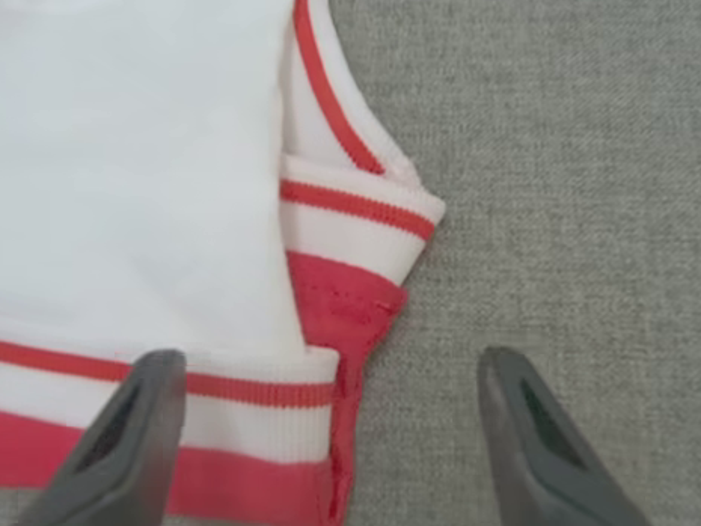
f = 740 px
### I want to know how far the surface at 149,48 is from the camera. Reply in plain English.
The surface at 149,48 is at a depth of 144 mm.

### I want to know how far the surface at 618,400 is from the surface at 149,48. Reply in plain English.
The surface at 149,48 lies at a distance from the surface at 618,400 of about 106 mm.

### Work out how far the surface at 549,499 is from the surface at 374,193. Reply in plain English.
Going straight from the surface at 549,499 to the surface at 374,193 covers 60 mm.

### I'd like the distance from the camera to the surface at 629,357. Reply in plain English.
The distance from the camera to the surface at 629,357 is 117 mm.

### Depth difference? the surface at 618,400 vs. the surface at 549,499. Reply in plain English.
The surface at 618,400 is farther from the camera than the surface at 549,499 by 34 mm.

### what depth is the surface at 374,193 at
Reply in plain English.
In this image, the depth of the surface at 374,193 is roughly 123 mm.

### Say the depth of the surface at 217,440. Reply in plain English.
From the viewpoint of this photo, the surface at 217,440 is 107 mm away.

